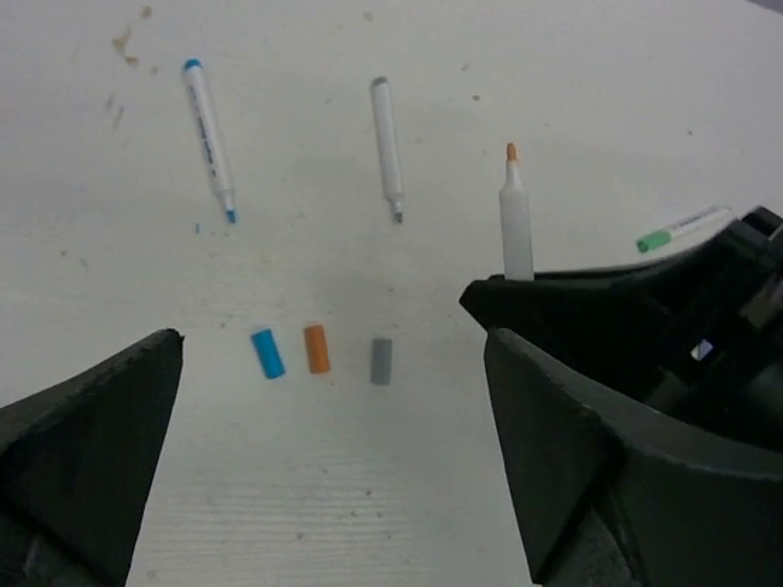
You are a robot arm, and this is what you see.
Forward distance along the gripper's axis, fingertips to the blue-tipped pen near column 209, row 139? No need to be exact. 213 millimeters.
Please report the distance between the fingertips and the grey-tipped pen near column 390, row 167. No need to be exact. 276 millimeters.
to reach the blue-tipped pen near column 209, row 139 do the jaws go right? (yes/no) No.
